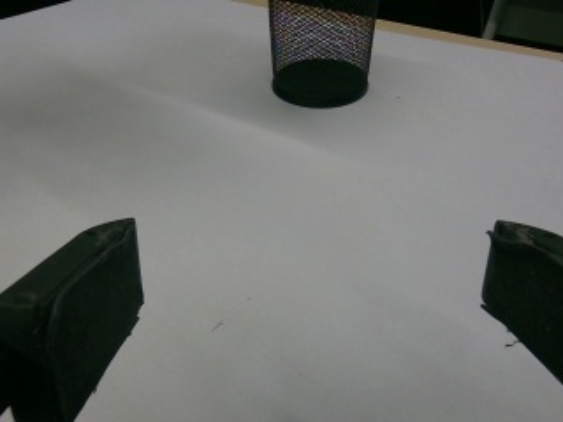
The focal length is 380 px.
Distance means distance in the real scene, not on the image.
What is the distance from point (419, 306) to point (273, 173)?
0.393 ft

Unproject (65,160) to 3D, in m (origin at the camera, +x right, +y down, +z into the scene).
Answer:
(-0.149, -0.035, 0.260)

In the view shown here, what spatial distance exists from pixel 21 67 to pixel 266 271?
361mm

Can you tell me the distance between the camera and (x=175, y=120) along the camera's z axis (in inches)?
11.63

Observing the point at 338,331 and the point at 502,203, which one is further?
the point at 502,203

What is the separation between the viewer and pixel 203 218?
8.51 inches

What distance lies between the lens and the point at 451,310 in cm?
17.0

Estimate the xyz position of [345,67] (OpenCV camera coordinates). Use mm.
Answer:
(48, -108, 286)

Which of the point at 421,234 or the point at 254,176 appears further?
the point at 254,176

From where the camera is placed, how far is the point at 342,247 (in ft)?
0.651

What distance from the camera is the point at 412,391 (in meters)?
0.146

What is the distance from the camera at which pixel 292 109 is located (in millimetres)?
303

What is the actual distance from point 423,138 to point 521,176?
0.066m

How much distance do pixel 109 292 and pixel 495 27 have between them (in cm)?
171.4

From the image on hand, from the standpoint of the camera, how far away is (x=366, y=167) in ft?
0.808

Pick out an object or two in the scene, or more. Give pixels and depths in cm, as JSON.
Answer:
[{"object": "cup", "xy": [321, 48], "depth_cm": 27.4}]

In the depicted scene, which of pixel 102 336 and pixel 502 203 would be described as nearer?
pixel 102 336

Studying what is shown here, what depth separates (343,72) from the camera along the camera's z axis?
0.289 m
